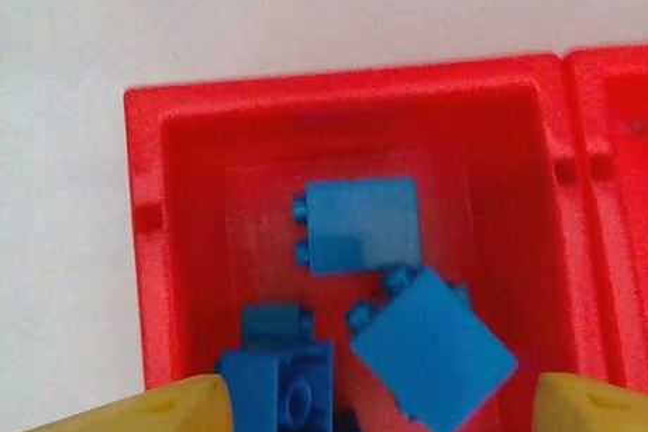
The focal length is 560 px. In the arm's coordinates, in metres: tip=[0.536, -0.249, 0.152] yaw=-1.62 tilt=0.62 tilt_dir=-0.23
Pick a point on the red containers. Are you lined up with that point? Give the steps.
Red containers: at (147, 211)
Spot straight below the gripper: (354, 357)
Offset right in the image ≈ -0.053 m
Offset up in the image ≈ 0.039 m
Image right, in the arm's axes = (cos(yaw), sin(yaw)) = (cos(-1.62), sin(-1.62)) = (-0.049, -0.999)
Image up, in the arm's axes = (-sin(yaw), cos(yaw)) = (0.999, -0.049)
Move = offset right × image right + offset up × image up = -0.053 × (-0.049, -0.999) + 0.039 × (0.999, -0.049) = (0.042, 0.051) m
New position = tip + move = (0.536, -0.249) + (0.042, 0.051) = (0.578, -0.198) m
Distance to move = √(0.042² + 0.051²) = 0.066 m
Lined up (within 0.02 m)? 0.066 ≥ 0.02, so no
